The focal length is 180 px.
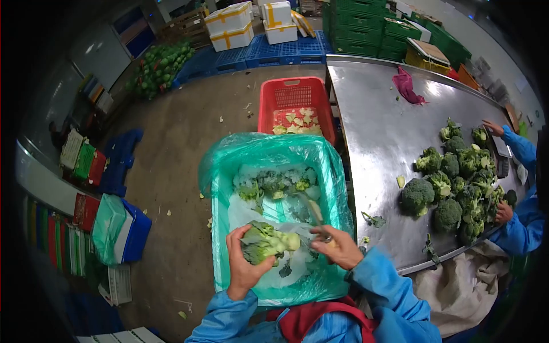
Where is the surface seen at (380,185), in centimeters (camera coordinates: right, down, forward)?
(34.9, 5.4, 56.4)

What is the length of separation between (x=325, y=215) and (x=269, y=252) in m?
0.26

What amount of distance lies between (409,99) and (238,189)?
0.94 metres

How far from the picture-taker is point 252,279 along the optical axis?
11.09 inches

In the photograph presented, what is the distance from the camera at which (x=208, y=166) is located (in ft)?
1.95

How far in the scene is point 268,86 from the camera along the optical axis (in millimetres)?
1107

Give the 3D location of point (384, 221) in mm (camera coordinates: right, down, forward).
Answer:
(340, 174, 507)

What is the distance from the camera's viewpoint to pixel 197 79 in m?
2.06

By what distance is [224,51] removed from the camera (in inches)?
82.22

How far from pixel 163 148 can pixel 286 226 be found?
175.8 cm

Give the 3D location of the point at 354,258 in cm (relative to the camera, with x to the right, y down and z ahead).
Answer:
(13.6, 17.0, 28.9)

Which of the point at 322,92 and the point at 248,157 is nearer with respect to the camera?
the point at 248,157

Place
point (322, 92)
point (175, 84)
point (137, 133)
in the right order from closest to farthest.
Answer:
1. point (322, 92)
2. point (137, 133)
3. point (175, 84)

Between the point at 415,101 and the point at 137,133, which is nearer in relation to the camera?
the point at 415,101

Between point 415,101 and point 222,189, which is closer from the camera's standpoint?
point 222,189

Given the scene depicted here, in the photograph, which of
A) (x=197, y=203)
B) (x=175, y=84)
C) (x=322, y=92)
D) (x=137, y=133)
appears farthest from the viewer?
(x=175, y=84)

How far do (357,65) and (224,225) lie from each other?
1028mm

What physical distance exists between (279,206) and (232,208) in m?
0.22

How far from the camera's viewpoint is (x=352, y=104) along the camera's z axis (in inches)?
28.06

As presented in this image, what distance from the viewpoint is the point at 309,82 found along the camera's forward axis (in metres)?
1.12

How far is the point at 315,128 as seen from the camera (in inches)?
47.73

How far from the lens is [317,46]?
1.88m

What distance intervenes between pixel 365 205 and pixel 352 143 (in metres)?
0.24
